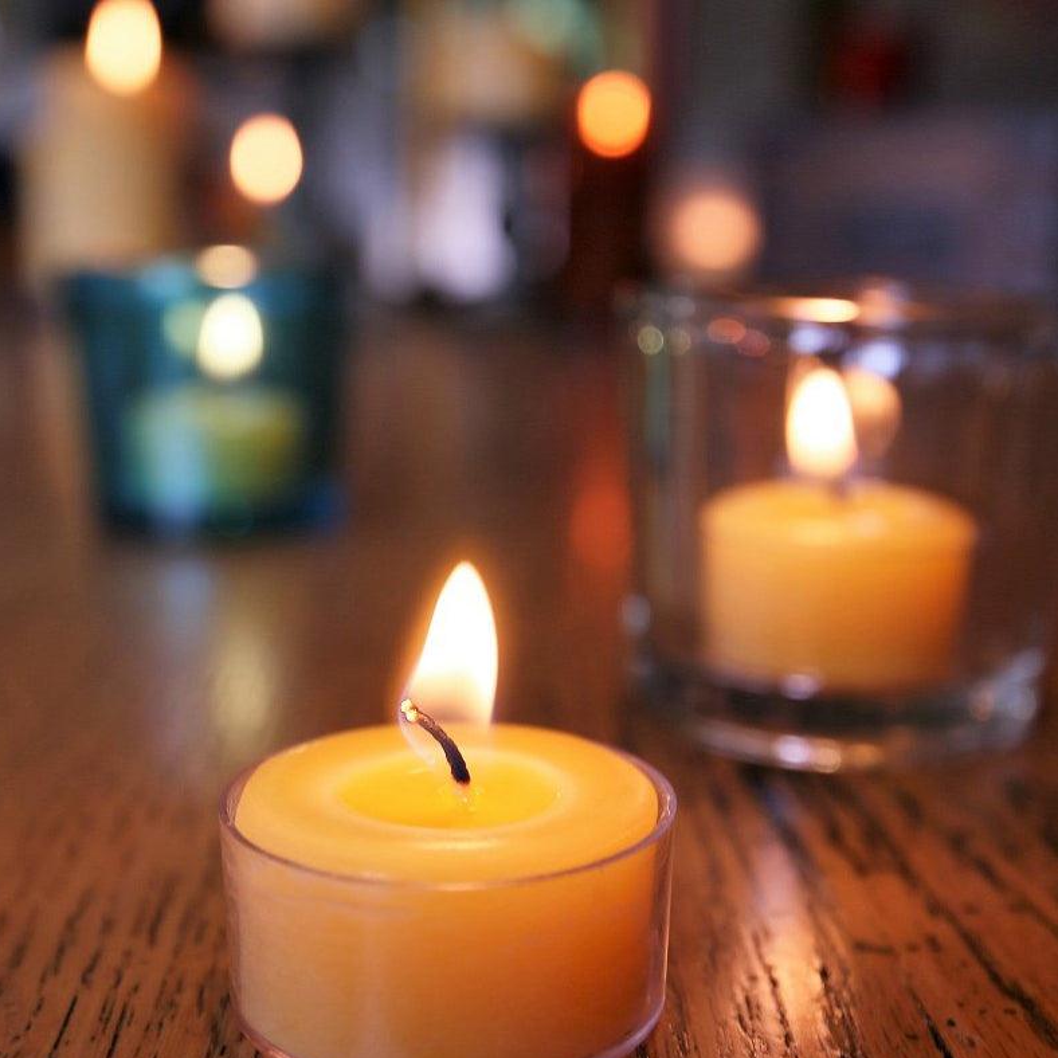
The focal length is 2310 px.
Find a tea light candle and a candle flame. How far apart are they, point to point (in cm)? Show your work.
Tea light candle: at (450, 890), depth ~ 19.9 cm
Candle flame: at (458, 653), depth ~ 23.4 cm
Gap in the image plane ~ 2.0 cm
Depth gap = 23.4 - 19.9 = 3.5 cm
Straight-line distance = sqrt(gap in the image plane**2 + depth gap**2) = sqrt(2.0**2 + 3.5**2) = 4.0 cm
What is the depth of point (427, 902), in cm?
20.0
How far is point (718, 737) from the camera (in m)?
0.292
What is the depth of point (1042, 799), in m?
0.274
